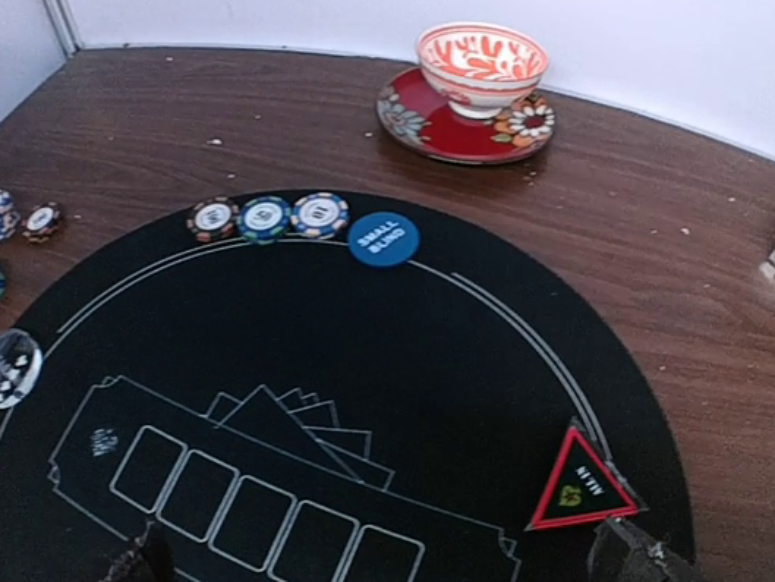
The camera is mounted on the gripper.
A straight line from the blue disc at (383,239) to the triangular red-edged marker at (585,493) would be 8.2 in long.
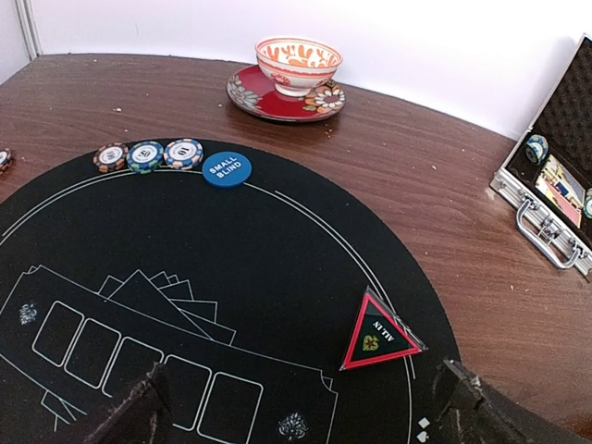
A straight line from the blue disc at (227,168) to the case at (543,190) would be 16.1 in long.
